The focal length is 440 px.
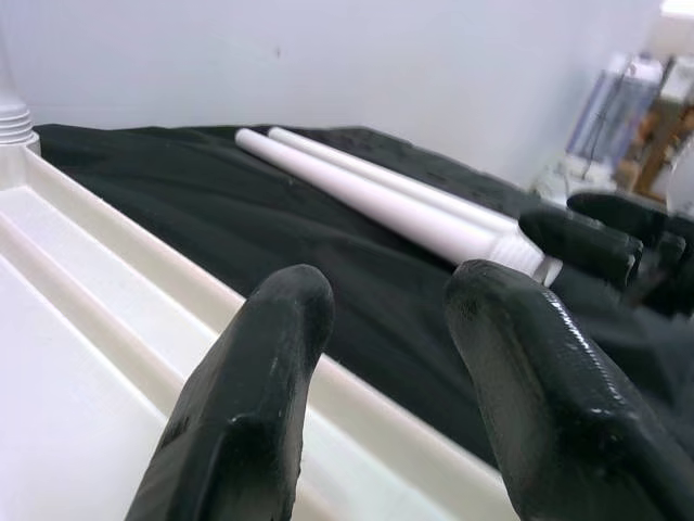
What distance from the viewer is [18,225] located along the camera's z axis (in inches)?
10.50

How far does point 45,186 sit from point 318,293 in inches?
11.64

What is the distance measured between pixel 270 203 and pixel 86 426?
0.875ft

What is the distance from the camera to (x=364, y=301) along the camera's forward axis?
0.293 meters

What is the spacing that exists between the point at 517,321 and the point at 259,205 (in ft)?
1.153

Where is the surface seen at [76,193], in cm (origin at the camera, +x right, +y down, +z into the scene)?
(-17.6, -4.2, 27.9)

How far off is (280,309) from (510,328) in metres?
0.037

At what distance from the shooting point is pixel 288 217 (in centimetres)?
38.6

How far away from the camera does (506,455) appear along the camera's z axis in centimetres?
7.2

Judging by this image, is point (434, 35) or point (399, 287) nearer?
point (399, 287)

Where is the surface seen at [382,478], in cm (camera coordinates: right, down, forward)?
(1.1, 8.2, 16.5)

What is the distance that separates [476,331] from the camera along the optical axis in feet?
0.267

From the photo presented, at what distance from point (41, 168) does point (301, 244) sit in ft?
0.612

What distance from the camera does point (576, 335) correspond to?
6.4cm

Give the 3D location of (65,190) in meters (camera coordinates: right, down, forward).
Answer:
(-0.187, -0.045, 0.285)

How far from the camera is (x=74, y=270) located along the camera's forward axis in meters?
0.241

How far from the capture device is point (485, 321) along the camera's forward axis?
0.251 feet

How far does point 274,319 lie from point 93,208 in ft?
0.825

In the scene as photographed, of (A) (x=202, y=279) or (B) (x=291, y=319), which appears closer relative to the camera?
(B) (x=291, y=319)

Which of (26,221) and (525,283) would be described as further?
(26,221)

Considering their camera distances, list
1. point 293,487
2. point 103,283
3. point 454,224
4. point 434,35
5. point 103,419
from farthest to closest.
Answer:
point 434,35
point 454,224
point 103,283
point 103,419
point 293,487

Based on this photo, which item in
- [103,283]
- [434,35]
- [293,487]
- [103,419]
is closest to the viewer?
[293,487]

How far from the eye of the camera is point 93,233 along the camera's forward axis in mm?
270
